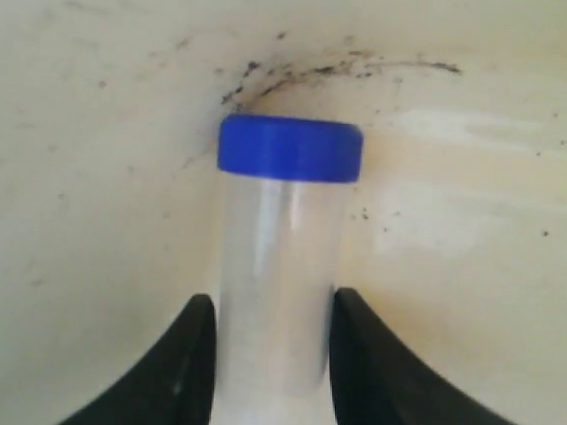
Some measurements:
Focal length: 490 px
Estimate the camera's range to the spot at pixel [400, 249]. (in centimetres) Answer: 13.6 cm.
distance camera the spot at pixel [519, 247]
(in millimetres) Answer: 133 mm.
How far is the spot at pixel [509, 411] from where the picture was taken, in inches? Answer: 5.6 in.
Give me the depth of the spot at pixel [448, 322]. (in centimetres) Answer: 13.9 cm.
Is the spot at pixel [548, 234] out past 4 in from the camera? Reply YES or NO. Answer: YES.
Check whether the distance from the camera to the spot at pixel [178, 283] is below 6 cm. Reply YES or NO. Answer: NO.
